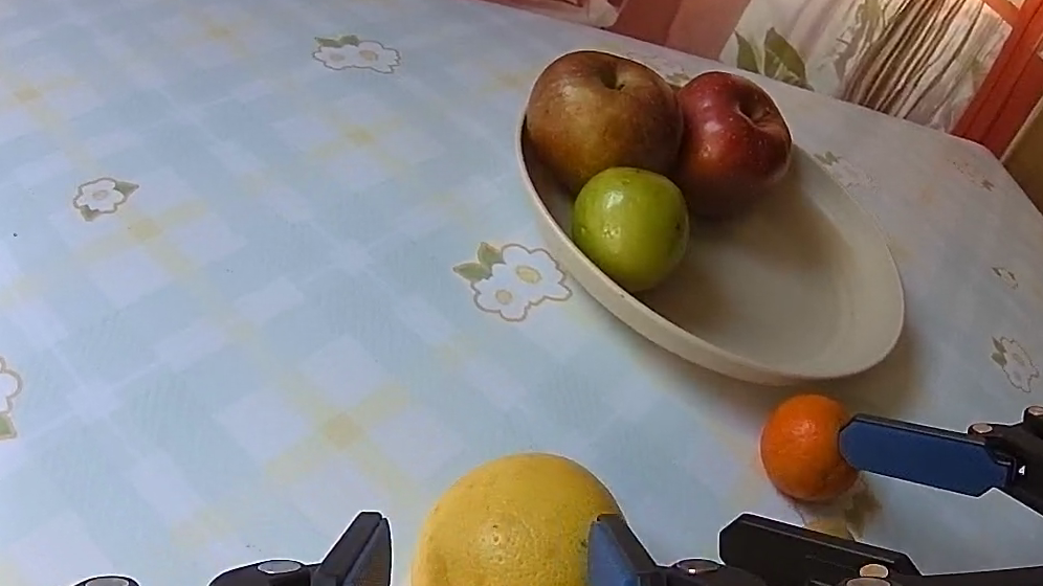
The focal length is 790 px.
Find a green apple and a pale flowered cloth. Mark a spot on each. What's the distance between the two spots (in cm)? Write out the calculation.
Green apple: at (627, 226), depth ≈ 28.0 cm
Pale flowered cloth: at (83, 184), depth ≈ 26.9 cm
Gap across the image ≈ 20.6 cm
Depth gap = 28.0 - 26.9 = 1.1 cm
Total distance = √(gap across the image² + depth gap²) = √(20.6² + 1.1²) = 20.6 cm
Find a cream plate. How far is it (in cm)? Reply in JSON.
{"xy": [805, 310], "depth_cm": 33.7}
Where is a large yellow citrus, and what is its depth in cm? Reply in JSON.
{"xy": [502, 571], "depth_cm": 16.1}
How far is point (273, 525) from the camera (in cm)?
21.0
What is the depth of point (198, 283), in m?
0.26
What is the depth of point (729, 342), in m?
0.31
